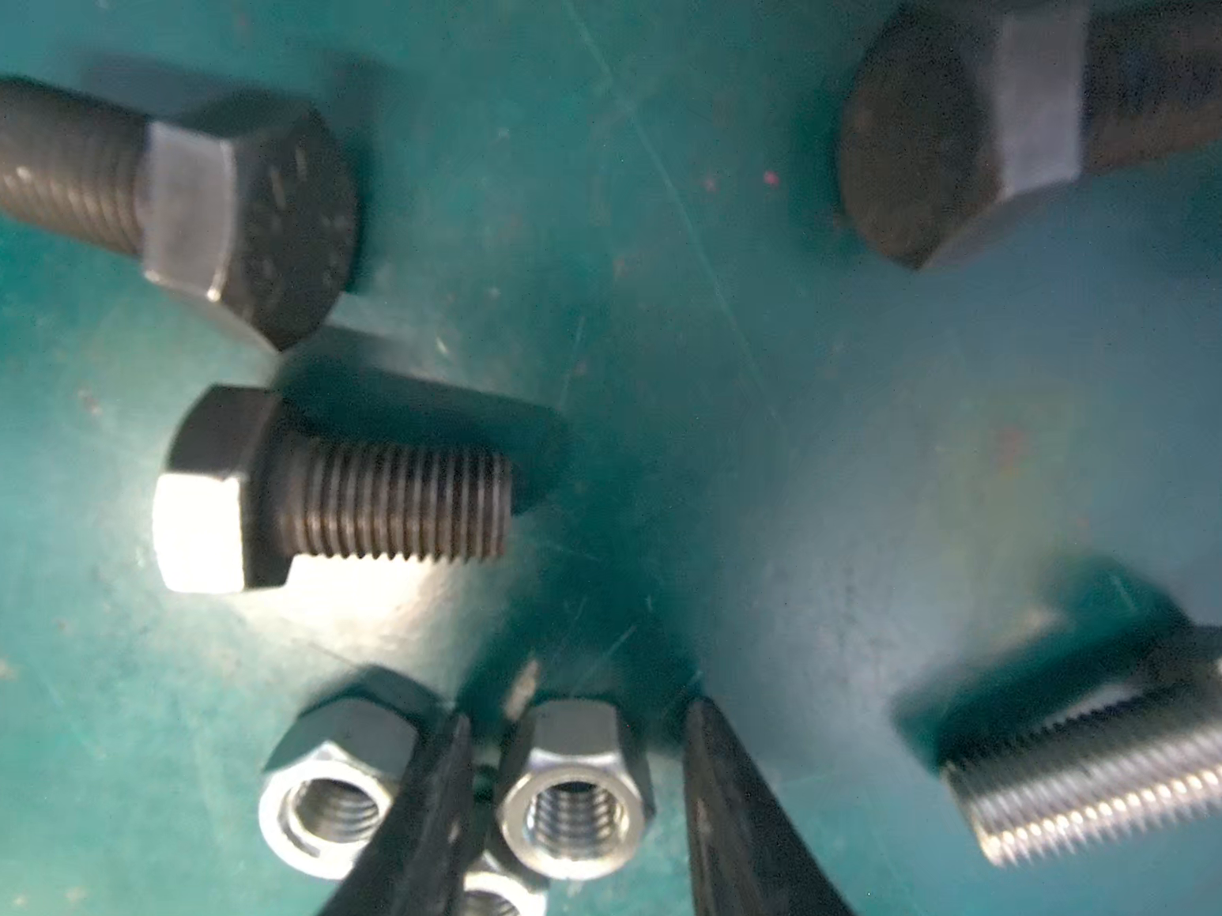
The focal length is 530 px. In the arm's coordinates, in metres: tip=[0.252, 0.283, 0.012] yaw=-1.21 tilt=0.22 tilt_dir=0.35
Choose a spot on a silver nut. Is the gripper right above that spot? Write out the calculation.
Silver nut: at (574, 809)
Going straight down, the gripper lands at: (585, 767)
Offset right in the image ≈ -0.002 m
Offset up in the image ≈ -0.003 m
Image right, in the arm's axes = (cos(yaw), sin(yaw)) = (cos(-1.21), sin(-1.21)) = (0.353, -0.936)
Image up, in the arm's axes = (-sin(yaw), cos(yaw)) = (0.936, 0.353)
Move = offset right * image right + offset up * image up = -0.002 * (0.353, -0.936) + (-0.003) * (0.936, 0.353) = (-0.004, 0.001) m
Target = tip + move = (0.252, 0.283) + (-0.004, 0.001) = (0.248, 0.284) m
Length of the move = sqrt((-0.004)^2 + 0.001^2) = 0.004 m
Lined up (within 0.02 m)? 0.004 < 0.02, so yes
